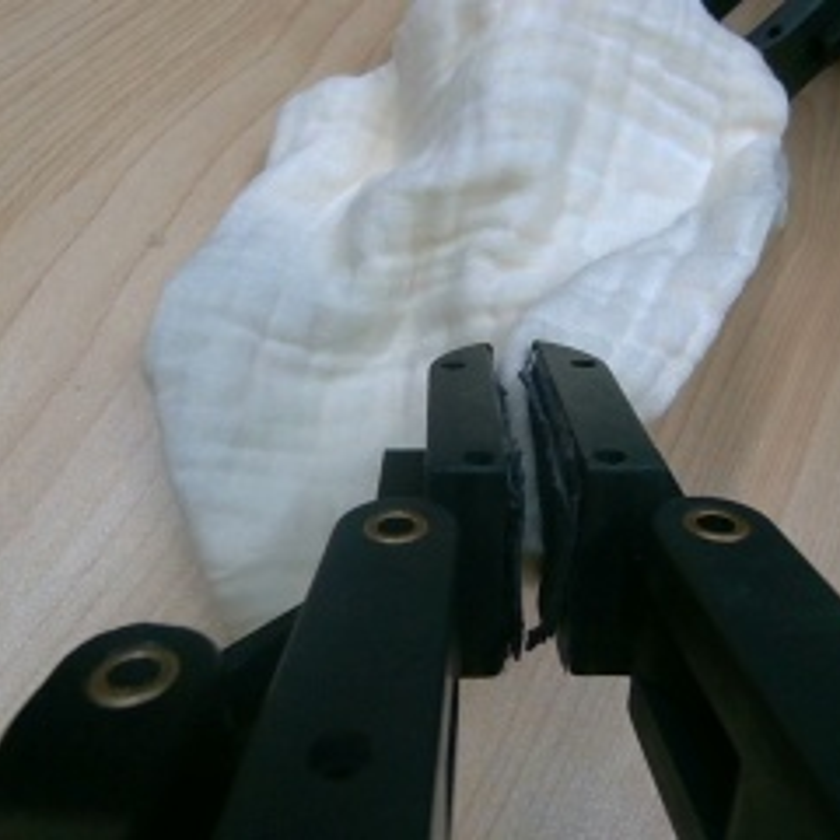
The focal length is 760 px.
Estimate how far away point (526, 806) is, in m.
0.127
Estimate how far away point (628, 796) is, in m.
0.131
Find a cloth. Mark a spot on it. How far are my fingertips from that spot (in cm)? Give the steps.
Where the fingertips would meet: pixel (526, 433), depth ≈ 11.2 cm
Cloth: pixel (488, 225), depth ≈ 15.5 cm
Ahead = object depth - fingertip depth = 15.5 - 11.2 = 4.3 cm
Right of the fingertips ≈ -0.4 cm
Down from the fingertips ≈ -4.2 cm
Distance = sqrt(ahead^2 + right^2 + down^2) = sqrt(4.3^2 + (-0.4)^2 + (-4.2)^2) = 6.0 cm
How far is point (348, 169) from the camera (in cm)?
18.1
